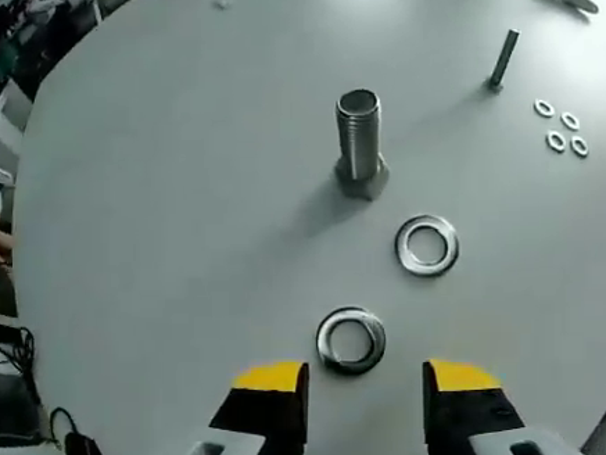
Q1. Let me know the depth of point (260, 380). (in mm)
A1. Roughly 86 mm

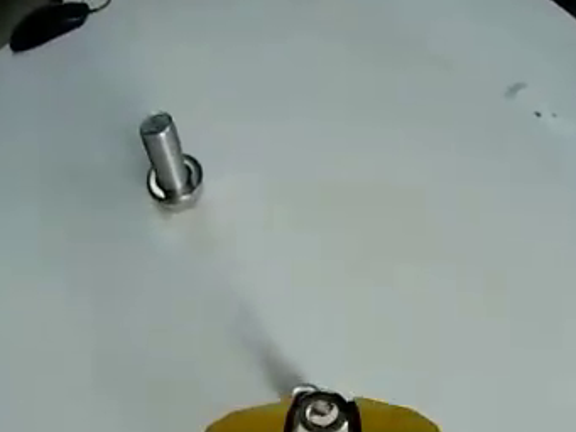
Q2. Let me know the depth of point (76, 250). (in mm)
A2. Roughly 196 mm

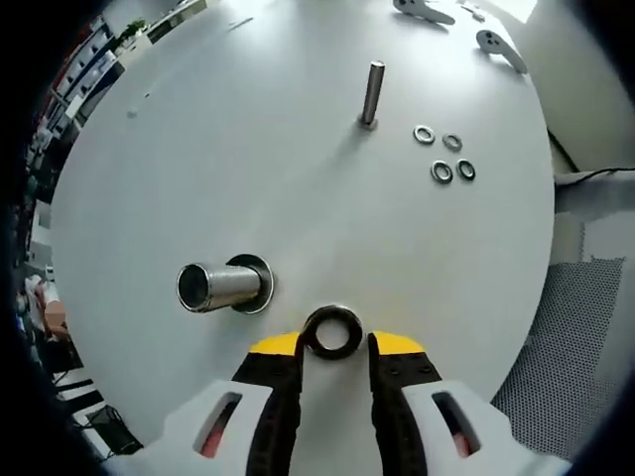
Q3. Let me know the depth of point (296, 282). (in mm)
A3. Roughly 124 mm

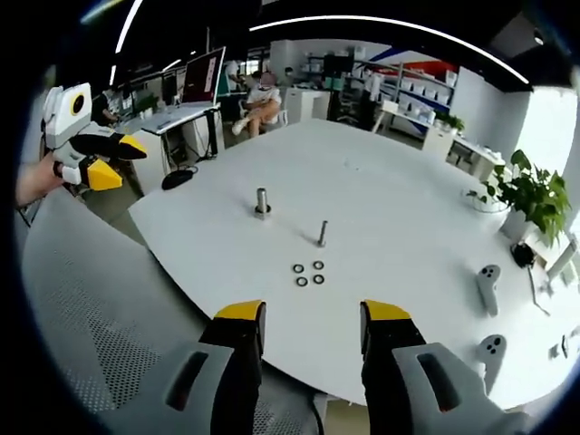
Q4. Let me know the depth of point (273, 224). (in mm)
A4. Roughly 382 mm

